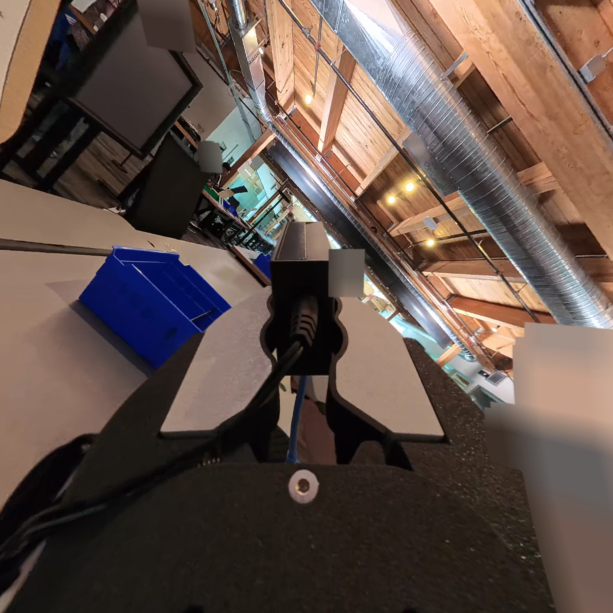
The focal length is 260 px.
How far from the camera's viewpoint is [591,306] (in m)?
2.42

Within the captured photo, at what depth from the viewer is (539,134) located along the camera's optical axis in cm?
187.1

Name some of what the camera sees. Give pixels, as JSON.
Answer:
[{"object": "black power cord", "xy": [303, 320]}]

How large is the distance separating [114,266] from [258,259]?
1.88 metres

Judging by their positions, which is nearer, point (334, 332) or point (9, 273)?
point (334, 332)

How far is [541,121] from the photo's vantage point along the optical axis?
1804 millimetres

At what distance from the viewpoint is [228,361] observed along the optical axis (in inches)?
3.23

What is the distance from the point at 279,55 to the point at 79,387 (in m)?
5.79

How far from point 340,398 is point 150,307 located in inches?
15.67

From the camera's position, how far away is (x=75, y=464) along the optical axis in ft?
0.77

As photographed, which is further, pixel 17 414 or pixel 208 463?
pixel 17 414

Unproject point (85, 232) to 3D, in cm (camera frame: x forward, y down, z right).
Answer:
(54.1, -15.6, -46.6)

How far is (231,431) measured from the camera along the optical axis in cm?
6.4

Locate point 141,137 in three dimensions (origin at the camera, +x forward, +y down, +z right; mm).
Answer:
(812, -534, -521)

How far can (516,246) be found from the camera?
2444mm

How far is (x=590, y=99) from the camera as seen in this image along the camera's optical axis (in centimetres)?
170.0

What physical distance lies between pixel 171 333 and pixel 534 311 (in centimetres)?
539.5

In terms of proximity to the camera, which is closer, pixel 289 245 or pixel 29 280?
pixel 289 245
